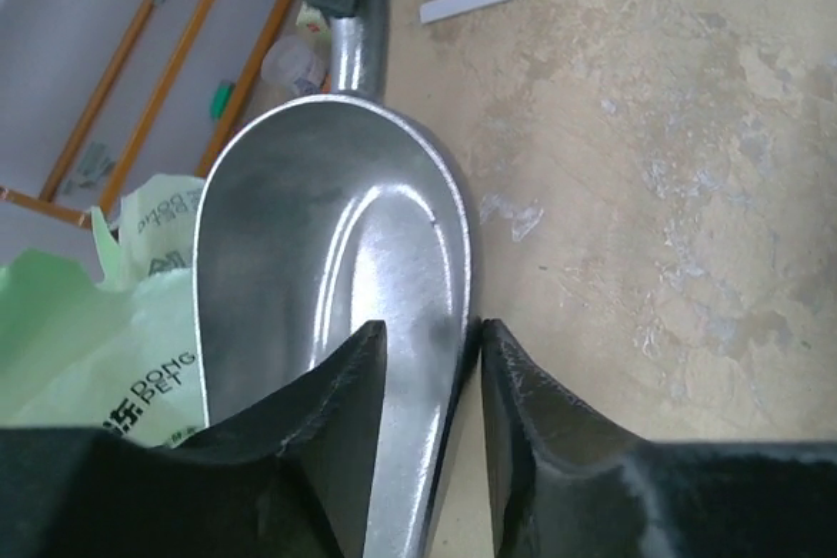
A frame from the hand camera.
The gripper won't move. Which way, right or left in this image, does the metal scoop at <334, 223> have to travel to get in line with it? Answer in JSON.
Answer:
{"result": "right"}
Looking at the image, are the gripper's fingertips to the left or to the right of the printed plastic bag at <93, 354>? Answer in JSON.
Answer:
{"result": "right"}
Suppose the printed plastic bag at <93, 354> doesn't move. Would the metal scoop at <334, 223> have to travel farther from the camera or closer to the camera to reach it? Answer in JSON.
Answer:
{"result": "farther"}
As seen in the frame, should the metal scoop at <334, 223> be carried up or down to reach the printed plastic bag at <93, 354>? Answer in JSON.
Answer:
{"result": "down"}
